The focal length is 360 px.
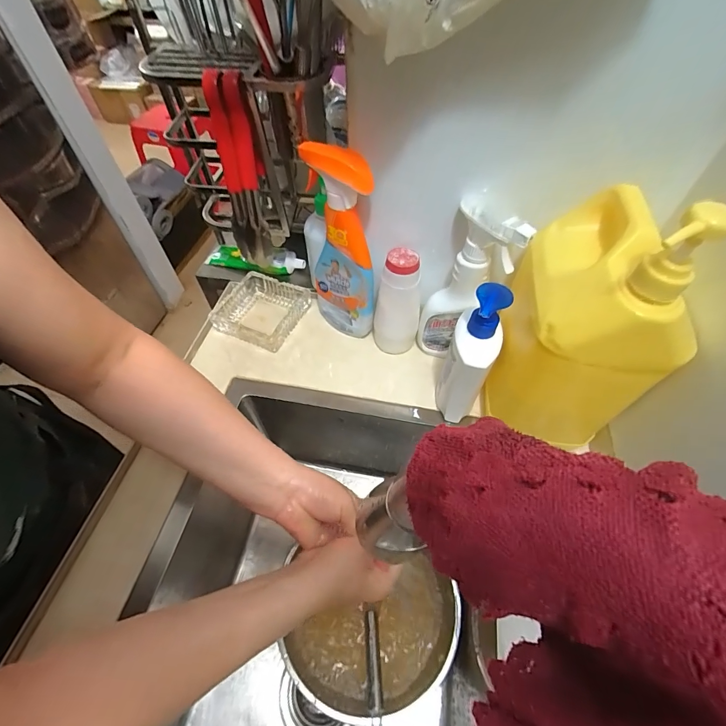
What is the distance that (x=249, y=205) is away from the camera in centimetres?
48.1

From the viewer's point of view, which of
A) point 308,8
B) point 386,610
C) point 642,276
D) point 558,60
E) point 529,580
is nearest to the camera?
point 529,580

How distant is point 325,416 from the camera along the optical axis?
54.0 centimetres

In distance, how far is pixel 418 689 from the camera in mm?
439

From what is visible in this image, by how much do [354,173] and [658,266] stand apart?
275 mm

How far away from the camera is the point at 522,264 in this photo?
1.338 ft

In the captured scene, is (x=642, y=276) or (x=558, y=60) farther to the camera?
(x=558, y=60)

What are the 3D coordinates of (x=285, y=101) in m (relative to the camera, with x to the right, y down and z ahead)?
(-0.090, -0.303, 0.419)

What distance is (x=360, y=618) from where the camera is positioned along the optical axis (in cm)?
50.3

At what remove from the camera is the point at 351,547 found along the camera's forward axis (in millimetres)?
346

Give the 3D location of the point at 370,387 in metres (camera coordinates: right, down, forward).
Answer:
(0.011, 0.036, 0.530)

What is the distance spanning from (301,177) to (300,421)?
1.246ft

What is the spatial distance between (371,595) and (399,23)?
46.0 centimetres

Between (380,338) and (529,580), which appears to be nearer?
(529,580)

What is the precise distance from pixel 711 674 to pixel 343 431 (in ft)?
1.694

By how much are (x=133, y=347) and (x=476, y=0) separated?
372 millimetres

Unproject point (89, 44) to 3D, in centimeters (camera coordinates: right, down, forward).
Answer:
(-117.6, -137.2, 155.8)

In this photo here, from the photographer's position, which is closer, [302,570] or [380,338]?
[302,570]

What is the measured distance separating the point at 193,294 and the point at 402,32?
1.747 meters

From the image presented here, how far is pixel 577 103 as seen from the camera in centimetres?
36.7

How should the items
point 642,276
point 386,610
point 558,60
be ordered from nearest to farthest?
point 642,276, point 558,60, point 386,610

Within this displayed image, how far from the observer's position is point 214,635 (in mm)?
280

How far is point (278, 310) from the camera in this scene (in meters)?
0.623
